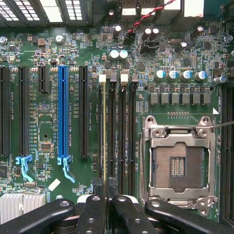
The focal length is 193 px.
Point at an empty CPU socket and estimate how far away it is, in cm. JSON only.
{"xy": [179, 166], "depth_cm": 19.4}
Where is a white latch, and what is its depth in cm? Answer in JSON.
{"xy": [102, 77], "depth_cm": 17.7}
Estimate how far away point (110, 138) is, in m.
0.195
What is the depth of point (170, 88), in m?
0.194
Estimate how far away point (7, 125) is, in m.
0.195
